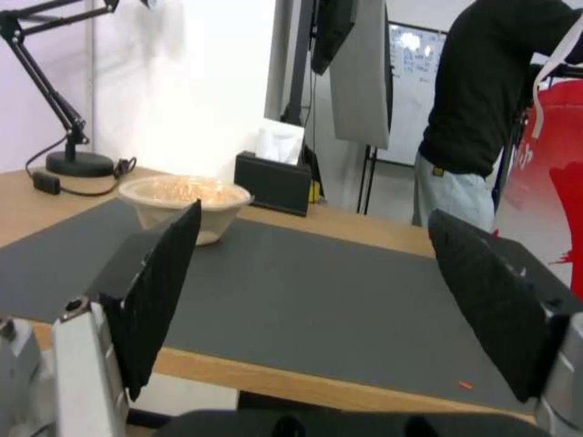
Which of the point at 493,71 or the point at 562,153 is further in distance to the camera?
the point at 493,71

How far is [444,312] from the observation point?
0.45 m

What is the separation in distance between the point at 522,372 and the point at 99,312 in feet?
0.38

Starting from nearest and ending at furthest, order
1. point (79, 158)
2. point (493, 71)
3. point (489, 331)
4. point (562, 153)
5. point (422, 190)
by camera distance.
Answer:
point (489, 331) → point (562, 153) → point (79, 158) → point (493, 71) → point (422, 190)

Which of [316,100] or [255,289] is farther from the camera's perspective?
[316,100]

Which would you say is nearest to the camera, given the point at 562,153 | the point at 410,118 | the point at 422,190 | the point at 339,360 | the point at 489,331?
the point at 489,331

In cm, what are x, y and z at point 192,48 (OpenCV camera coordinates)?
(-28.5, -37.7, 84.8)

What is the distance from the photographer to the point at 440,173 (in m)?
1.31

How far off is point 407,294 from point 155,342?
0.45 metres

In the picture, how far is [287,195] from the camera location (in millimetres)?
759

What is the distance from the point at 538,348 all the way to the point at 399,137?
9.686 ft

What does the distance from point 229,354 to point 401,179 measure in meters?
2.97

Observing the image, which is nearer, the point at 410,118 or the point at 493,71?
the point at 493,71

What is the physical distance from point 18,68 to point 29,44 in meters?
0.08

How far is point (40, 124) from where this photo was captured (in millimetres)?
858

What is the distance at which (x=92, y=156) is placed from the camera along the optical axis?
0.77 metres

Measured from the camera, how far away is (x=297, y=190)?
2.480 feet

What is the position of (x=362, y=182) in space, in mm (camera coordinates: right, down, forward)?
(686, -287, 2864)

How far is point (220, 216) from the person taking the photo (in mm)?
471

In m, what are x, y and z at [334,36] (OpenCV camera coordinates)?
(0.131, -0.428, 0.898)

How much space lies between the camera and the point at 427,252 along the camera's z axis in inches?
27.07

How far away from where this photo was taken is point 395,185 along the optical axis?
3006 millimetres

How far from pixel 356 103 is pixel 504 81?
90.5cm
